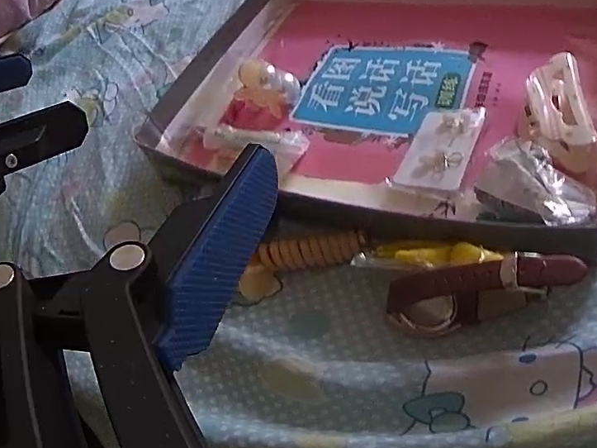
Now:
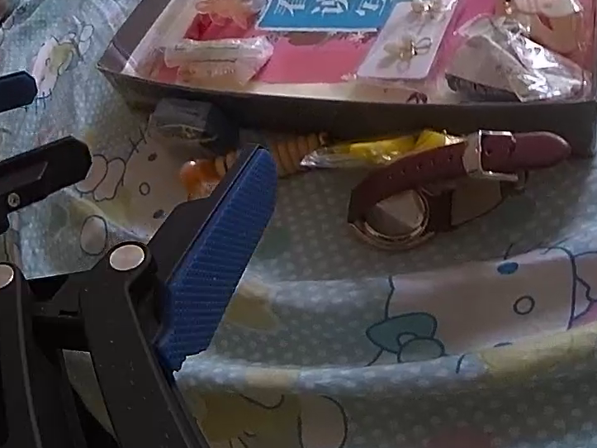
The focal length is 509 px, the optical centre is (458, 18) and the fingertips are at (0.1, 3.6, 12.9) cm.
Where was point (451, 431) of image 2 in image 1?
out of view
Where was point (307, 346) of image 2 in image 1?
[348, 416]
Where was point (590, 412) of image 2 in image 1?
out of view
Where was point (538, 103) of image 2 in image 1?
[561, 228]
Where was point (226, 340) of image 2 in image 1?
[268, 406]
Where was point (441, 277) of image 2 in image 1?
[471, 364]
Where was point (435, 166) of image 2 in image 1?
[475, 278]
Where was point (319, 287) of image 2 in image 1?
[362, 368]
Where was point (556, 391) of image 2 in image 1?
out of view
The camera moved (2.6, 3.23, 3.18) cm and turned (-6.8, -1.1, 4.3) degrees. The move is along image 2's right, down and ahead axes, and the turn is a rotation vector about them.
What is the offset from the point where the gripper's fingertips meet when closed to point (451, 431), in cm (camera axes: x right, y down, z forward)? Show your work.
Match in image 1: out of view, so can't triangulate
Depth ≈ 13.2 cm
Right of the camera ≈ -0.2 cm
Down from the camera ≈ 14.2 cm
From the fingertips = (right, down, depth) − fingertips = (-0.2, 14.2, 13.2) − (0.1, 3.6, 12.9) = (-0.3, 10.6, 0.3) cm
Would the fingertips close on that exact spot? no
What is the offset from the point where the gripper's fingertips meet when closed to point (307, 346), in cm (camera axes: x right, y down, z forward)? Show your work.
Match in image 1: (348, 416)
Lens distortion: too large to triangulate
Depth ≈ 16.5 cm
Right of the camera ≈ -6.0 cm
Down from the camera ≈ 13.1 cm
From the fingertips = (right, down, depth) − fingertips = (-6.0, 13.1, 16.5) − (0.1, 3.6, 12.9) = (-6.1, 9.5, 3.6) cm
Would the fingertips close on that exact spot? no
